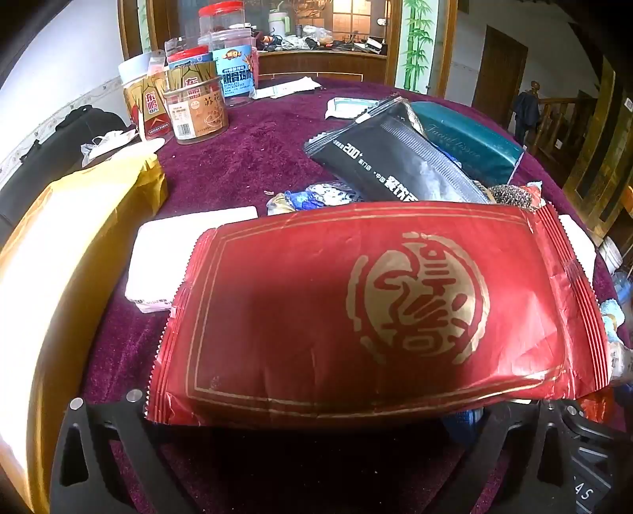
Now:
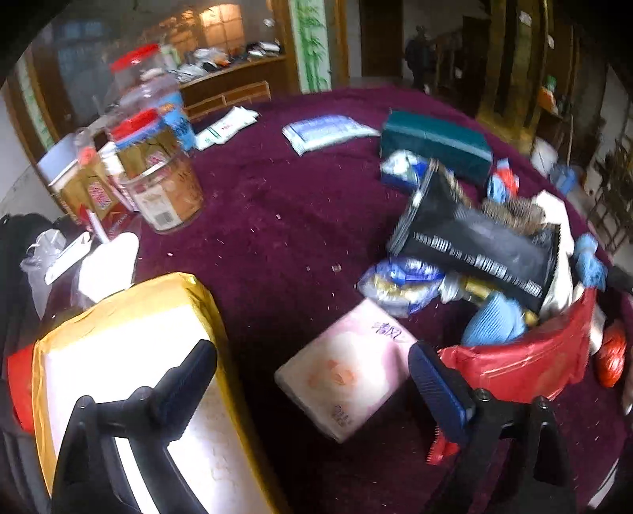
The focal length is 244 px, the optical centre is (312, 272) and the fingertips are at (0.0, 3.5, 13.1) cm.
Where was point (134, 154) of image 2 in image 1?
[176, 74]
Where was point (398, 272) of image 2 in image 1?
[303, 197]
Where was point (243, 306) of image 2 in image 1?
[184, 198]
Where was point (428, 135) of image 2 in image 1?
[446, 122]
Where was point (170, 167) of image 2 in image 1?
[200, 90]
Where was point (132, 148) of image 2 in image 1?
[177, 69]
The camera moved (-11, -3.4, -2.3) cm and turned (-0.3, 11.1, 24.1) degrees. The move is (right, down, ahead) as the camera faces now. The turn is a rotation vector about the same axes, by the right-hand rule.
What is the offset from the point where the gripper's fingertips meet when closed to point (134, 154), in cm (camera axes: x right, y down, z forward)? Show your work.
Match in image 1: (176, 74)
Lens distortion: too large to triangulate
Estimated depth ≈ 16.3 cm
Right of the camera ≈ -16.8 cm
Down from the camera ≈ -11.1 cm
Offset = (right, down, depth) - fingertips = (-16.8, -11.1, 16.3) - (0.0, 3.5, 13.1) = (-16.8, -14.6, 3.2) cm
If I closed now, would that point be between the fingertips? no
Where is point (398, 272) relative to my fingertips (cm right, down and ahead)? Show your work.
Match in image 1: (303, 197)
Lens distortion: small
Corrected for the turn = (303, 197) rotated by (0.3, -11.1, -24.1) degrees = (224, 213)
Shift in x = 224 - 398 = -174 px
Pixels from centre = 224 - 312 = -88 px
Depth = (focal length × move right - pixels from centre × move ahead) / shift = (244 × (-11) - (-88) × (-2.3)) / (-174) = (-2684 - 202.4) / (-174) = -2886.4 / (-174) = 16.6 cm
Right of the camera ≈ 6.1 cm
Down from the camera ≈ 0.0 cm
Offset = (right, down, depth) - fingertips = (6.1, 0.0, 16.6) - (0.0, 3.5, 13.1) = (6.1, -3.5, 3.5) cm
If I closed now, would that point be between the fingertips? no
